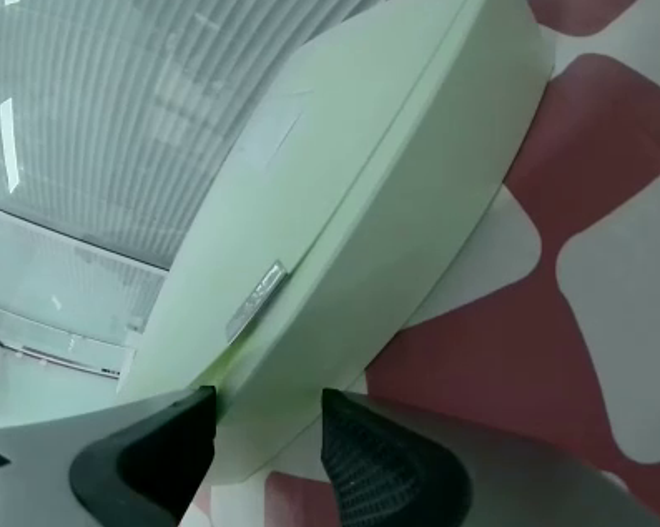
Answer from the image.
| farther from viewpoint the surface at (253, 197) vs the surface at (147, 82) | the surface at (147, 82) |
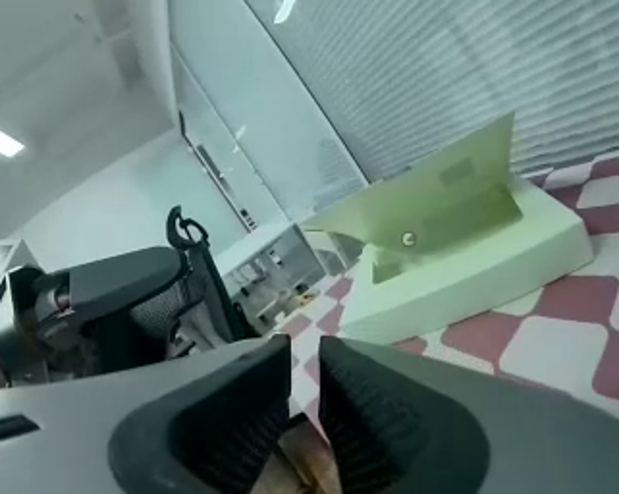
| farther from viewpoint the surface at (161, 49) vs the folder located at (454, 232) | the surface at (161, 49) |
